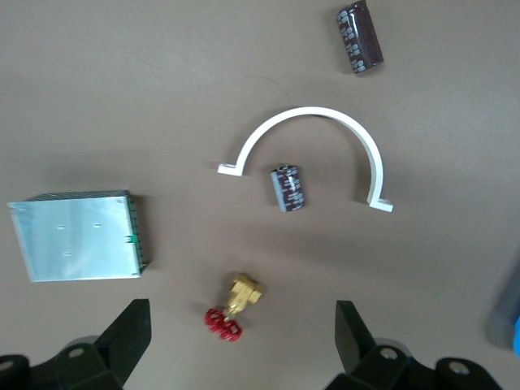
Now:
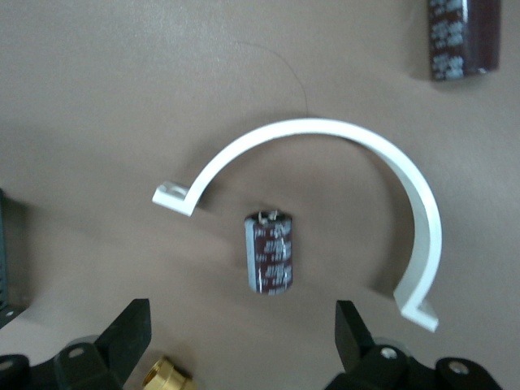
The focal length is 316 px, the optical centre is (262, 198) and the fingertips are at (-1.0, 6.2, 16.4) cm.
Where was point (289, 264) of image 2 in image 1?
[301, 192]
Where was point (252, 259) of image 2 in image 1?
[279, 193]
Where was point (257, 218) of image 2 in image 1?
[277, 170]
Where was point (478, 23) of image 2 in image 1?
[364, 43]
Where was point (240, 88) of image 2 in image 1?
[252, 101]
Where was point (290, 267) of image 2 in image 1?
[302, 194]
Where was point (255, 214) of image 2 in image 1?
[275, 169]
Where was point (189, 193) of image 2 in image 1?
[238, 164]
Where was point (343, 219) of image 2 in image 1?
[326, 162]
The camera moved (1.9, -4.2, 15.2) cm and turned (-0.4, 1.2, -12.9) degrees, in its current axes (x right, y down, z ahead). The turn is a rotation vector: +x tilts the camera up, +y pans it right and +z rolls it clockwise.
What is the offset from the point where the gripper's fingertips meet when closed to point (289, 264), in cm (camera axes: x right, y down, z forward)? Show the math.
Match in image 1: (301, 192)
Lens distortion: small
Without the rotation = (301, 192) rotated by (0.4, -1.2, 12.9) degrees = (295, 198)
Disparity in y = 198 − 264 = -66 px
Pixels from centre = 198 − 198 = 0 px
Depth = (focal length × move down − pixels from centre × move ahead) ÷ disparity = (316 × (-4.2) − 0 × 15.2) ÷ (-66) = (-1327.2 − 0) ÷ (-66) = -1327.2 ÷ (-66) = 20.1 cm
Right of the camera = (x − centre x) × depth ÷ focal length = (289 − 262) × 20.1 ÷ 316 = 1.7 cm
Down from the camera = (y − centre y) × depth ÷ focal length = (264 − 198) × 20.1 ÷ 316 = 4.2 cm
From the fingertips = (right, down, depth) − fingertips = (1.7, 4.2, 20.1) − (-1.0, 6.2, 16.4) = (2.7, -2.0, 3.7) cm
Would closing now pinch that exact spot? no
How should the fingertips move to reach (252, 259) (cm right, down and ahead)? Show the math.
Match in image 1: (279, 193)
Lens distortion: small
Without the rotation = (279, 193) rotated by (0.4, -1.2, 12.9) degrees = (273, 194)
Disparity in y = 194 − 259 = -65 px
Pixels from centre = 194 − 198 = -4 px
Depth = (focal length × move down − pixels from centre × move ahead) ÷ disparity = (316 × (-4.2) − (-4) × 15.2) ÷ (-65) = (-1327.2 − (-60.8)) ÷ (-65) = -1266.4 ÷ (-65) = 19.5 cm
Right of the camera = (x − centre x) × depth ÷ focal length = (252 − 262) × 19.5 ÷ 316 = -0.6 cm
Down from the camera = (y − centre y) × depth ÷ focal length = (259 − 198) × 19.5 ÷ 316 = 3.8 cm
From the fingertips = (right, down, depth) − fingertips = (-0.6, 3.8, 19.5) − (-1.0, 6.2, 16.4) = (0.4, -2.4, 3.1) cm
Would closing now pinch that exact spot? no
